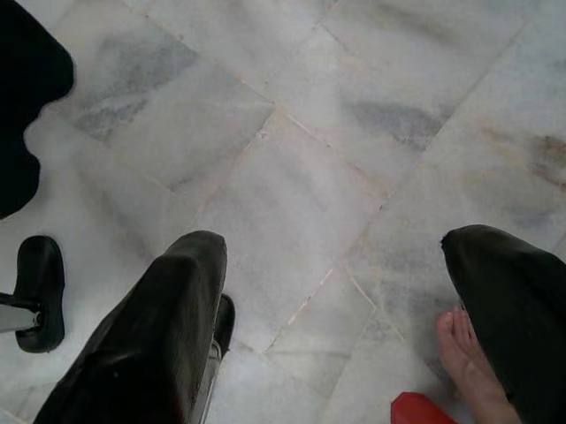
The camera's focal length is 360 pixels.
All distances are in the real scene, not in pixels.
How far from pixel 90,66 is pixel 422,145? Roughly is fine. It comes to 0.65 meters.
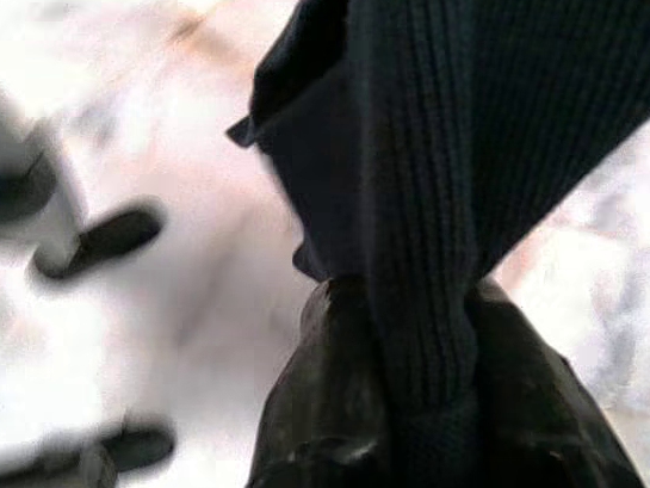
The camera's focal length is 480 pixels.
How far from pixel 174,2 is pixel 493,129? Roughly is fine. It comes to 0.92 meters.
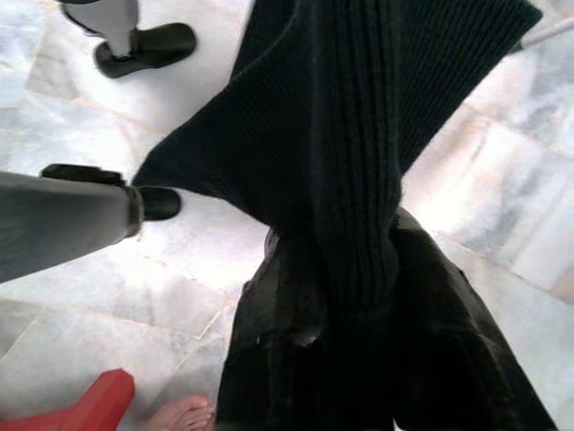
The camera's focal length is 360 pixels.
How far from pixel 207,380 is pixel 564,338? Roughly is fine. It comes to 0.82 meters.
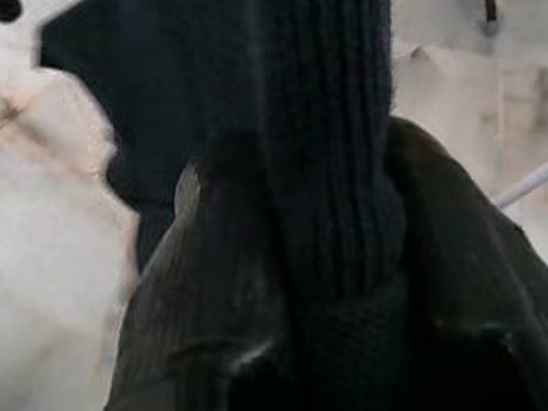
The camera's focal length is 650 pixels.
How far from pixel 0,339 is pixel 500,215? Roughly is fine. It comes to 0.86 meters.
